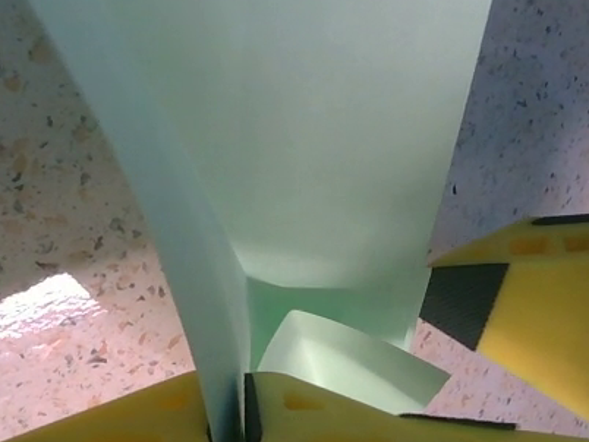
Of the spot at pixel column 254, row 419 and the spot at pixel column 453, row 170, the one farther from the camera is the spot at pixel column 453, row 170.
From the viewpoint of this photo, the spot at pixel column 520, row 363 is 16.2 cm away.
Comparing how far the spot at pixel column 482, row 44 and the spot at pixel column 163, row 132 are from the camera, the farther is the spot at pixel column 482, row 44.
